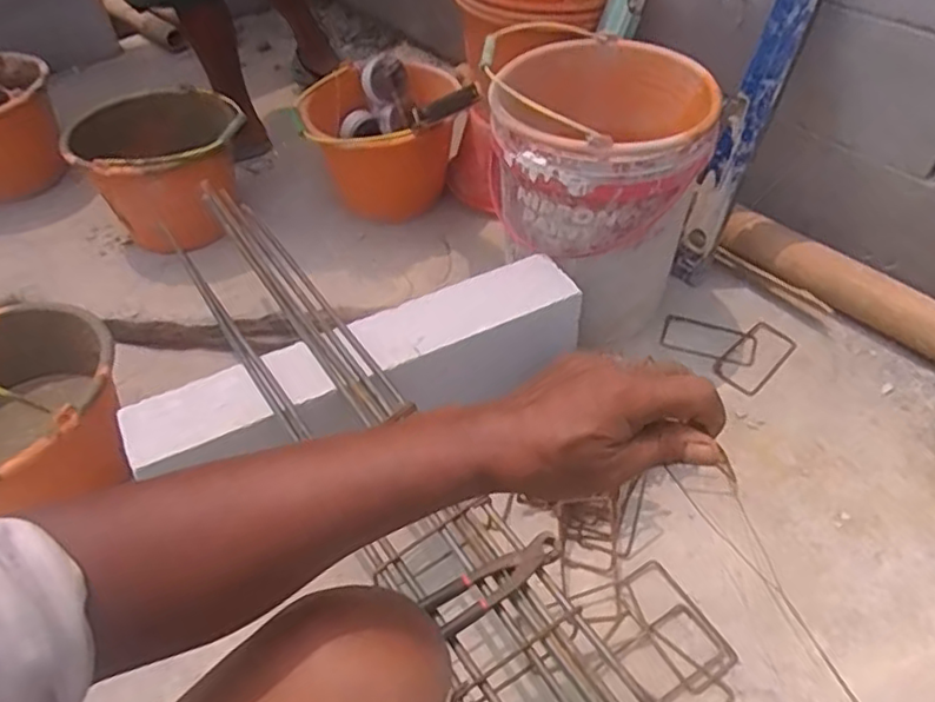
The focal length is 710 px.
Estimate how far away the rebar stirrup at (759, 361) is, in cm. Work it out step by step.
Opposite edges: (779, 330), (729, 385)
Actual size ≈ 12.5 cm
Size in the image = √((779 − 729)² + (385 − 330)²) = 74 px
Distance from the camera = focal length × actual size ÷ size in the image = 710 × 12.5 ÷ 74 = 119.9 cm
